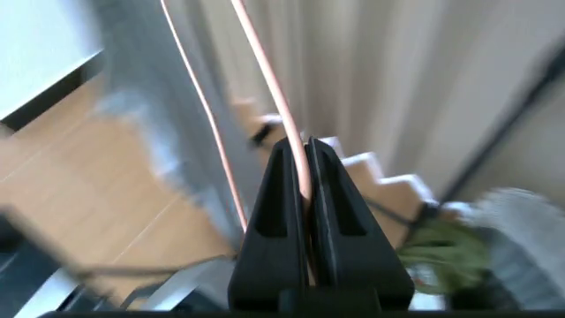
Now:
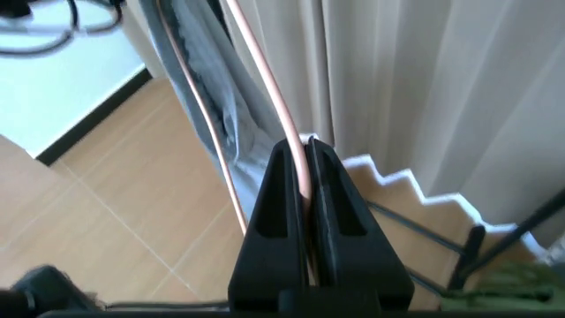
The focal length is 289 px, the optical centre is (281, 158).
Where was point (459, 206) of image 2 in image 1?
[410, 186]
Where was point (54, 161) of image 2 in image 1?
[17, 129]
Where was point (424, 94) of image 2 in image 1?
[379, 77]
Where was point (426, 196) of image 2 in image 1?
[383, 177]
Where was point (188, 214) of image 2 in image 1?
[155, 186]
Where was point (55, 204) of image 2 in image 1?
[16, 172]
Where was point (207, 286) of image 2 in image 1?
[170, 252]
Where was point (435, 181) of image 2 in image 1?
[390, 164]
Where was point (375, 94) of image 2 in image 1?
[336, 75]
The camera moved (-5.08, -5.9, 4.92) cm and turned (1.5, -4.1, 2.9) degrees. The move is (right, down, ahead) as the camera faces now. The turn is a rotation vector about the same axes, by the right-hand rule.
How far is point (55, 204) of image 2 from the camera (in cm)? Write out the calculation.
In image 1: (16, 172)
Lens distortion: small
With the camera's turn undone = (16, 172) rotated by (-1.5, 4.1, -2.9) degrees = (52, 191)
Parallax in y = 191 - 204 = -13 px
Pixels from centre = 191 - 158 = 33 px
Depth = (focal length * move down - pixels from centre * move ahead) / parallax = (289 * (-5.9) - 33 * 4.92) / (-13) = (-1705.1 - 162.36) / (-13) = -1867.46 / (-13) = 143.7 cm
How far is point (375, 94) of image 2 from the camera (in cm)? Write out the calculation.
In image 1: (336, 75)
Lens distortion: small
With the camera's turn undone = (336, 75) rotated by (-1.5, 4.1, -2.9) degrees = (353, 79)
Parallax in x = 353 - 375 = -22 px
Pixels from centre = 353 - 281 = 72 px
Depth = (focal length * move right - pixels from centre * move ahead) / parallax = (289 * (-5.08) - 72 * 4.92) / (-22) = (-1468.12 - 354.24) / (-22) = -1822.36 / (-22) = 82.8 cm
